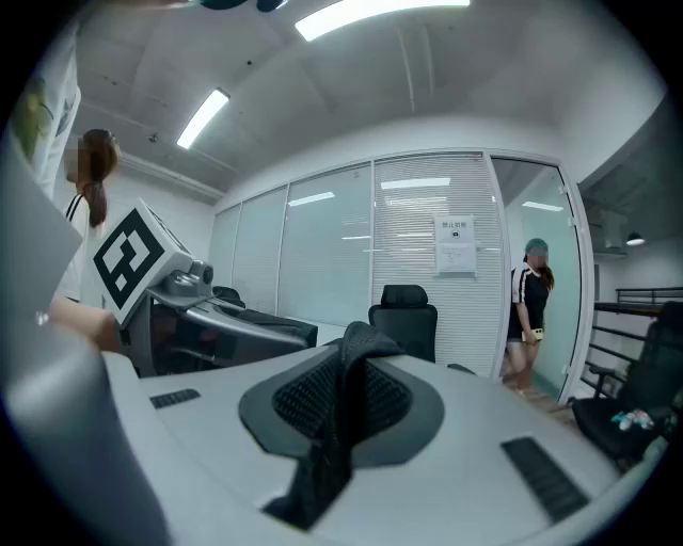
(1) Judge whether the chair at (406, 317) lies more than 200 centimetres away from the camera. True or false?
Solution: false
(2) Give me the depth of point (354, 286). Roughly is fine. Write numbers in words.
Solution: one hundred forty-one centimetres
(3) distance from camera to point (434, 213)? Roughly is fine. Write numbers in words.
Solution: one hundred seventeen centimetres
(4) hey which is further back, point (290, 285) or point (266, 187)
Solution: point (266, 187)
